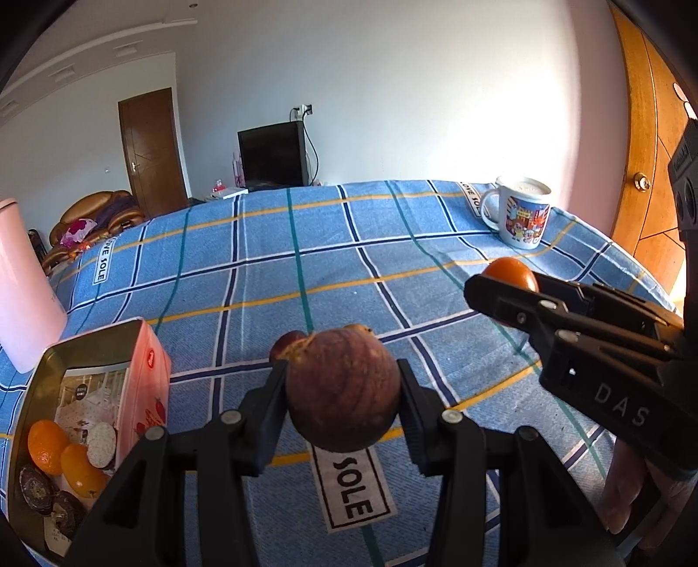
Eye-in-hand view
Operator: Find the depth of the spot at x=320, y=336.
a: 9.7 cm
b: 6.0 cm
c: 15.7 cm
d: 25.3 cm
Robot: a
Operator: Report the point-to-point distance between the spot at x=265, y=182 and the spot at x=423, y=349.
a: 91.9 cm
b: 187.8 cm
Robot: b
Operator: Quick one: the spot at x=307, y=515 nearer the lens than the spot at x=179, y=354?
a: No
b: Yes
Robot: b
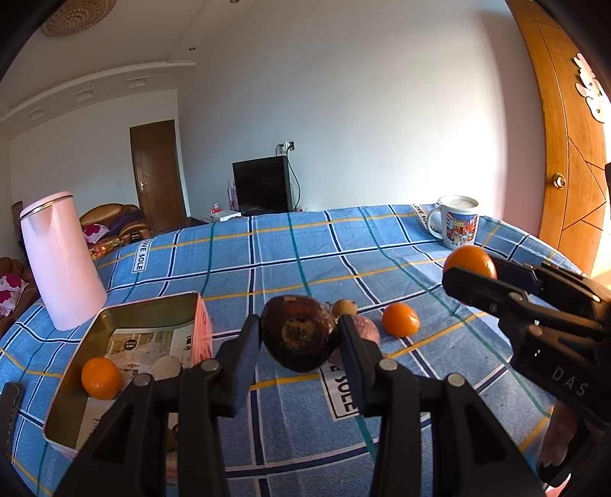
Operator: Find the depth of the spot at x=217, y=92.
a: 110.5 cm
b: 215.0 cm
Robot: b
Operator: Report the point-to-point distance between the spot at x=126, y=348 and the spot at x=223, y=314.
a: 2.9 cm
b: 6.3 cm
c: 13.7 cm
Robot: c
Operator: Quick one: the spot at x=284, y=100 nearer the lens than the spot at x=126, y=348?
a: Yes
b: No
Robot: b
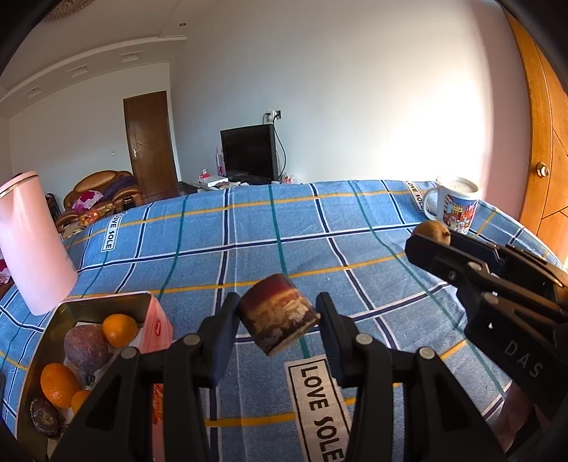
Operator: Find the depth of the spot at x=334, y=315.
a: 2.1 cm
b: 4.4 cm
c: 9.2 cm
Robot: c
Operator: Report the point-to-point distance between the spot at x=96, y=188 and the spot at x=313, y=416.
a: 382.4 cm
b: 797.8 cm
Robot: a
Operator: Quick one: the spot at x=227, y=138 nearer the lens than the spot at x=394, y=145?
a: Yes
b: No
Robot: b
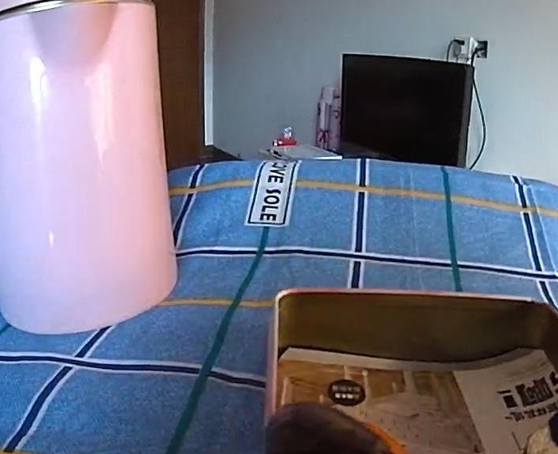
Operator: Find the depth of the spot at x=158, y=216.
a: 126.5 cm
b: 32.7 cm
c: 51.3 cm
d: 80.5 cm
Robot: b
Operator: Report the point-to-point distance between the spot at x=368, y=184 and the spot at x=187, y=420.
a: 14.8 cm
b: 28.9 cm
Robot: b
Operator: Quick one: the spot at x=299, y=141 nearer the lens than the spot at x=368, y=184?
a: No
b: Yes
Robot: a
